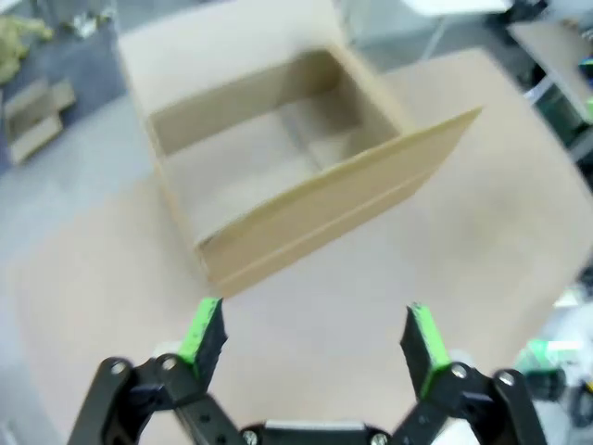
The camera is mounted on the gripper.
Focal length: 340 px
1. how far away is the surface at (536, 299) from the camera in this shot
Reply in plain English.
Estimated at 51.3 cm.
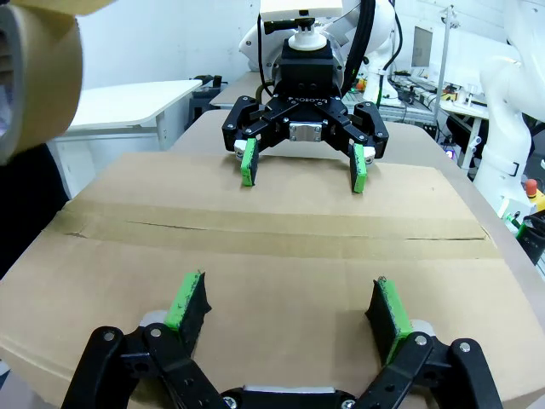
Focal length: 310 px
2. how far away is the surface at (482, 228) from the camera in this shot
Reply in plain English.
Estimated at 20.5 cm.
